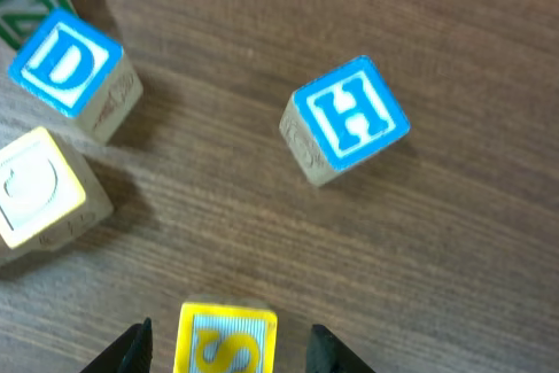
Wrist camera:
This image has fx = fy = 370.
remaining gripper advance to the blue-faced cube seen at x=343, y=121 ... 51 millimetres
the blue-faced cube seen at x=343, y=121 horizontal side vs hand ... Right
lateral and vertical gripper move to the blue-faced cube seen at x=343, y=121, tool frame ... 37 millimetres right; 46 millimetres up
